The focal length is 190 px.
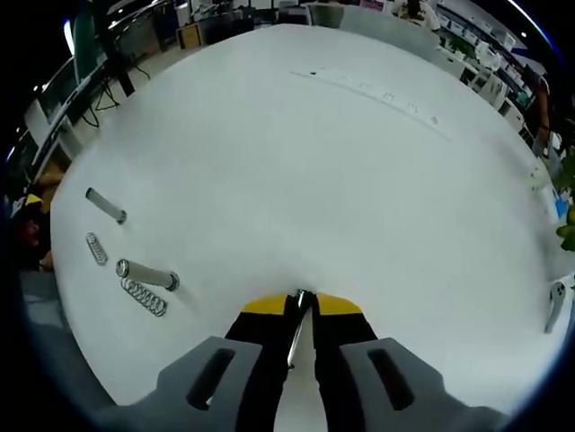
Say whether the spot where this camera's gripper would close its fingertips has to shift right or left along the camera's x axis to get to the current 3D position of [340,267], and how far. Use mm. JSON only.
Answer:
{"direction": "right", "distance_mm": 28}

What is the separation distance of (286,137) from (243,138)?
46 mm

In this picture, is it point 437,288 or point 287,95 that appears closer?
point 437,288

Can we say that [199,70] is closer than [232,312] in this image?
No

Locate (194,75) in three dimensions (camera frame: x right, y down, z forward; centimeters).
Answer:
(-22.1, -30.4, 29.4)

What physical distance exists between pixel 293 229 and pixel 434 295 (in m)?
0.130

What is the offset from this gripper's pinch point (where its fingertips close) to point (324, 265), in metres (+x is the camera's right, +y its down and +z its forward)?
(0.017, -0.026, 0.004)

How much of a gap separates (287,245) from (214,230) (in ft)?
0.192

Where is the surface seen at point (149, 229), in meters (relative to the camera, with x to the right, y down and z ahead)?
(-0.135, 0.015, 0.140)

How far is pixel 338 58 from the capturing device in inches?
12.55

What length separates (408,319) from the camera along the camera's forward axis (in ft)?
0.355

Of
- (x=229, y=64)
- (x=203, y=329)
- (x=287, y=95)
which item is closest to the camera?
(x=203, y=329)

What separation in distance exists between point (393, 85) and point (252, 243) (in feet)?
1.184

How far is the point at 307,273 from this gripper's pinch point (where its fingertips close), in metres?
0.021

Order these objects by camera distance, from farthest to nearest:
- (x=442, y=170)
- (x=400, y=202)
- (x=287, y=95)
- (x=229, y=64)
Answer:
(x=229, y=64) → (x=287, y=95) → (x=442, y=170) → (x=400, y=202)

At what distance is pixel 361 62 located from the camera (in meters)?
0.315

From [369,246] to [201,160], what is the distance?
0.175 meters

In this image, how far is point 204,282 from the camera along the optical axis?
12.2 cm

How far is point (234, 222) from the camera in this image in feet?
0.471

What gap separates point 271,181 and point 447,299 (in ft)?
0.615

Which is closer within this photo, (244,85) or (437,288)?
(437,288)

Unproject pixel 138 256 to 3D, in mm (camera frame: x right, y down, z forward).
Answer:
(-143, 39, 128)

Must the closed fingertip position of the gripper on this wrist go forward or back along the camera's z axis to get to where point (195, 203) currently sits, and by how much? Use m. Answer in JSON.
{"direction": "forward", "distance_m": 0.026}

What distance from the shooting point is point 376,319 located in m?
0.111

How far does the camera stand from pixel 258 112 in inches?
8.14

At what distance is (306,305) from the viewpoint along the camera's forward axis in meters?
0.114

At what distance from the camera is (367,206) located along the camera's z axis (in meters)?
0.150
